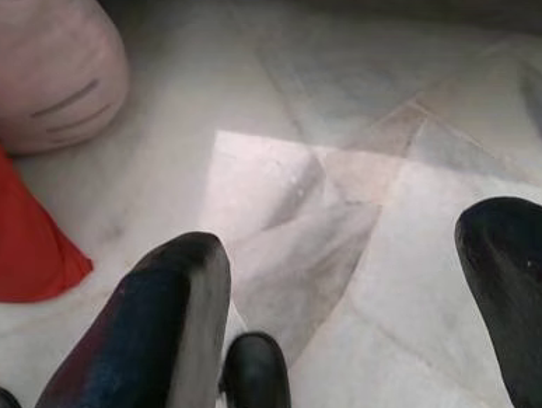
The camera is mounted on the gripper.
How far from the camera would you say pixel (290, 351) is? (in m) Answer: 0.628 m
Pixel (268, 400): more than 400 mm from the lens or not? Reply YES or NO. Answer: YES
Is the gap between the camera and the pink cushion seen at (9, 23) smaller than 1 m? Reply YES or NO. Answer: YES
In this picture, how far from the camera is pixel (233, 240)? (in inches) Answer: 25.6 in
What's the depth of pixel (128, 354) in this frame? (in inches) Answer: 2.4 in
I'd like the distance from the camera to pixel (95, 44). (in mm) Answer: 510 mm
